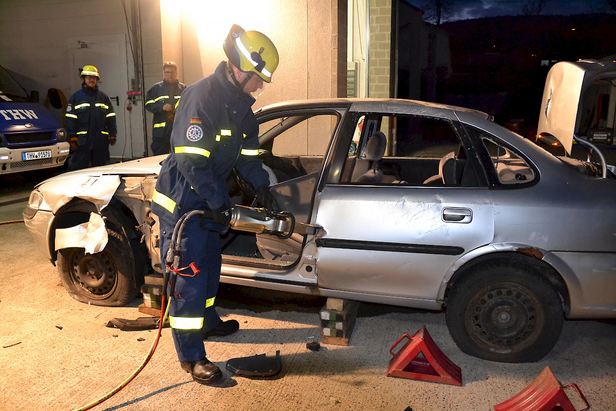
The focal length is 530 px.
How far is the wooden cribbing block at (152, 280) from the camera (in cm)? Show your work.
Edge pixels: (144, 279), (163, 280)
Physical size ≈ 14.4 cm
Apparent size = √((163 − 144)² + (280 − 279)²) = 19 px
Distance = focal length × physical size / apparent size = 530 × 14.4 / 19 = 401.7 cm
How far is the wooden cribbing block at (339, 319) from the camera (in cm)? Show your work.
Edge pixels: (339, 299), (340, 345)
Physical size ≈ 31.0 cm
Apparent size = √((340 − 339)² + (345 − 299)²) = 46 px
Distance = focal length × physical size / apparent size = 530 × 31.0 / 46 = 357.2 cm
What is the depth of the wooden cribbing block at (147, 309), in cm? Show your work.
Edge pixels: (138, 307), (160, 313)
Physical size ≈ 17.7 cm
Apparent size = √((160 − 138)² + (313 − 307)²) = 23 px
Distance = focal length × physical size / apparent size = 530 × 17.7 / 23 = 407.9 cm
